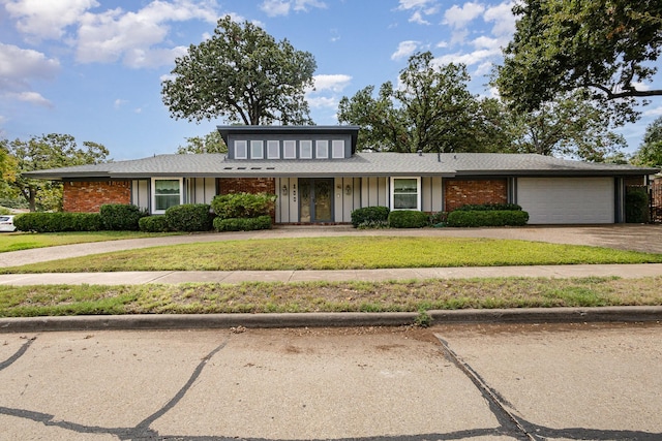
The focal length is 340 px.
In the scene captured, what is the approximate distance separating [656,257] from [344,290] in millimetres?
7167

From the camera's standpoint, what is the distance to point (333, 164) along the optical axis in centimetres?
1698

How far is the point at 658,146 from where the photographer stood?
2034cm

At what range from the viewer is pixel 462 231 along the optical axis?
12945mm

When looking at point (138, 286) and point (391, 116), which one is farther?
point (391, 116)

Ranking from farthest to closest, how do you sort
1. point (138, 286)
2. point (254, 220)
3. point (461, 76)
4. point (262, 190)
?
point (461, 76)
point (262, 190)
point (254, 220)
point (138, 286)

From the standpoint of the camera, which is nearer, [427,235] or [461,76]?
[427,235]

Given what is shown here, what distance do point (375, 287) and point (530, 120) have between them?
3128cm

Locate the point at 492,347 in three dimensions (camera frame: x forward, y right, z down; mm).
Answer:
(3381, 1632, 1283)

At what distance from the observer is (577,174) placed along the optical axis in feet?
53.9

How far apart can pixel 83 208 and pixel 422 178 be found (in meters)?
16.6

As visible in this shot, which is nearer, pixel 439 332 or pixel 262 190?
pixel 439 332

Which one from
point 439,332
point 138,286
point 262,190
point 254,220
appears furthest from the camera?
point 262,190

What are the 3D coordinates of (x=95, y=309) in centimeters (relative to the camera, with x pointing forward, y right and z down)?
(421, -295, 112)

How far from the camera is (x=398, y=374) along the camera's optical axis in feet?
9.35

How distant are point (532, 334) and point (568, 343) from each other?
1.14ft

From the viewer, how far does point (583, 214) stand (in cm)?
1697

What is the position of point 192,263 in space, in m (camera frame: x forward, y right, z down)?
(7.03, -2.90, 0.91)

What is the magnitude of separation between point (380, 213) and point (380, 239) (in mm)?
4701

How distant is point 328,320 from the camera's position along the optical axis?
13.2 ft

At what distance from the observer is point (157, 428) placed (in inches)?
84.8

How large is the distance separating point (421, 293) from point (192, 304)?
10.2 ft

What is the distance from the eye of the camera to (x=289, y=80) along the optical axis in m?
29.6
